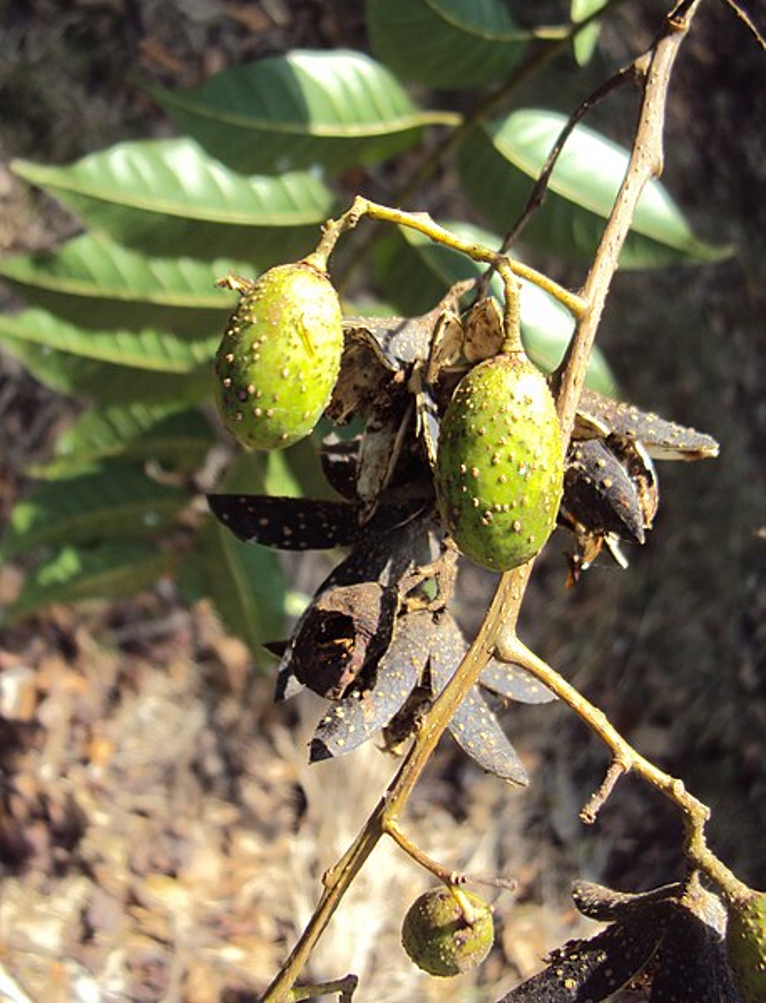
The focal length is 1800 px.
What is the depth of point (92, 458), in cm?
44.9
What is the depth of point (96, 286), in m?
0.414
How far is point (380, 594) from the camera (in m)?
0.287
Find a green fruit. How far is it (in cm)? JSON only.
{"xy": [500, 463], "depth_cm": 25.4}
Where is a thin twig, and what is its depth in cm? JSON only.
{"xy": [629, 763], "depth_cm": 27.4}
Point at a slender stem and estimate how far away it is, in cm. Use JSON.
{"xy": [447, 239], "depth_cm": 26.9}
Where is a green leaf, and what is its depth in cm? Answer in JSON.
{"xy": [186, 203], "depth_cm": 40.4}
